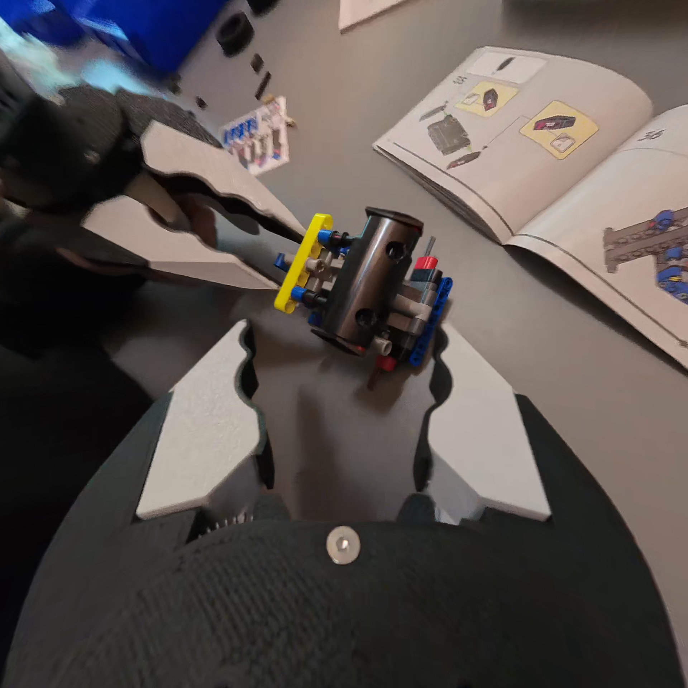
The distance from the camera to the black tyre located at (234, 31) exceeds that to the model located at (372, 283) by 20.1 cm.
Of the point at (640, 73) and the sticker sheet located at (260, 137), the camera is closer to the point at (640, 73).
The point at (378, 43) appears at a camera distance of 26.0 cm.
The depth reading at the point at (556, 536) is 5.4 cm.
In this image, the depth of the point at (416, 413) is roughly 17.3 cm.
